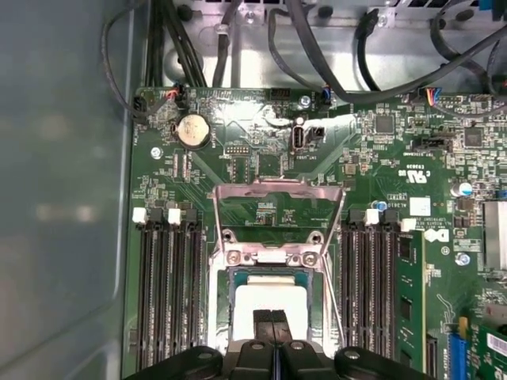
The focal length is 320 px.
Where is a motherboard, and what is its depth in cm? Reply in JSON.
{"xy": [354, 211], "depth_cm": 19.2}
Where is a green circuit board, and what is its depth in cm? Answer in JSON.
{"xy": [397, 152], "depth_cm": 20.1}
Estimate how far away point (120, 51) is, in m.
0.186
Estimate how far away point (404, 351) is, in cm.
17.7
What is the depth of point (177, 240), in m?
0.192
